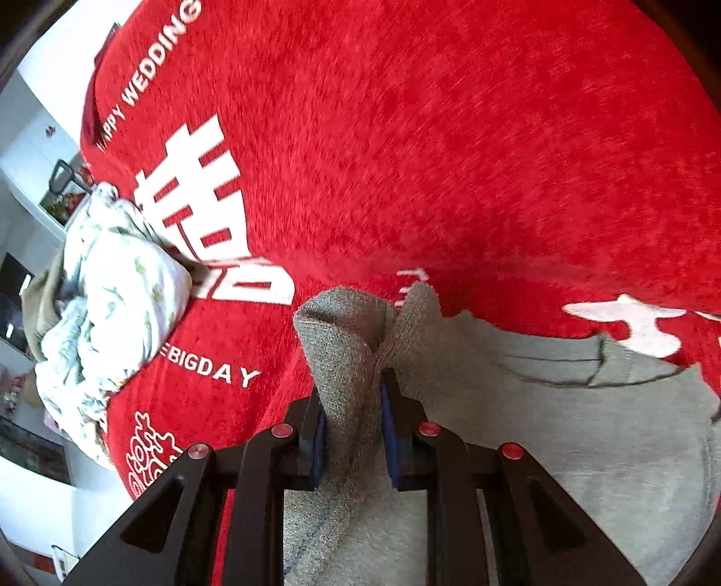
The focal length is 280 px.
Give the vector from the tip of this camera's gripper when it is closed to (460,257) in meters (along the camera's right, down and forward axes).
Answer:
(0.082, -0.076, 0.072)

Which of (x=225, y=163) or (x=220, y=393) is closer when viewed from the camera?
(x=225, y=163)

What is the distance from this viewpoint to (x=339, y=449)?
88 mm

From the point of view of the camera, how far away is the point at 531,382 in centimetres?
17.3

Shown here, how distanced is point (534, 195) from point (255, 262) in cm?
34.1

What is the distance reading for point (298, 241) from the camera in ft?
0.871

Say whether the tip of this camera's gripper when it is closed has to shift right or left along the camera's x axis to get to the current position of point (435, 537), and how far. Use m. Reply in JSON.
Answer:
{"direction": "right", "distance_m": 0.018}

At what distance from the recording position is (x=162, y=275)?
38.5 cm

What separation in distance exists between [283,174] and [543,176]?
225 mm

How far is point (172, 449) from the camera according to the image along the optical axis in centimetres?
28.9

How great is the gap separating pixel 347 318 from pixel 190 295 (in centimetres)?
47.2

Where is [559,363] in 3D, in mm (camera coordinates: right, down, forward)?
(169, 46, 177)

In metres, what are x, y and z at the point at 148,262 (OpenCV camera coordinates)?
(-0.341, -0.077, 0.366)

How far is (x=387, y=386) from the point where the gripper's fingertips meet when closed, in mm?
30

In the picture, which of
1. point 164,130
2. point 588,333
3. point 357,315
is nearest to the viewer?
point 357,315

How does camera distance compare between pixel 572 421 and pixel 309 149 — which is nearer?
pixel 572 421

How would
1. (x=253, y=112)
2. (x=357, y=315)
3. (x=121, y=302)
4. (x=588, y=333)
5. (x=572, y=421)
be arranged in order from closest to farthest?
1. (x=357, y=315)
2. (x=572, y=421)
3. (x=588, y=333)
4. (x=253, y=112)
5. (x=121, y=302)

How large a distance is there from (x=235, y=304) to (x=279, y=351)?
121 millimetres

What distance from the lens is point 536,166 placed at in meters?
0.123

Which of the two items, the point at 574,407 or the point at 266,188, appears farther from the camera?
the point at 266,188

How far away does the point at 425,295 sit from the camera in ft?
0.481

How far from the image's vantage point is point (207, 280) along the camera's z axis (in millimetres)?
480

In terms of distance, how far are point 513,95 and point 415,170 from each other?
8.6 centimetres

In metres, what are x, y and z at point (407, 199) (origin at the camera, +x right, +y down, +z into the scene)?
(0.038, -0.077, 0.183)

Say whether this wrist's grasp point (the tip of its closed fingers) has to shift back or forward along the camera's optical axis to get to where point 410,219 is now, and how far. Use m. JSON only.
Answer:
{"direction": "forward", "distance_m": 0.064}

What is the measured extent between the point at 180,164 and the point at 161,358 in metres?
0.318

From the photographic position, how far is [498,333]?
217 mm
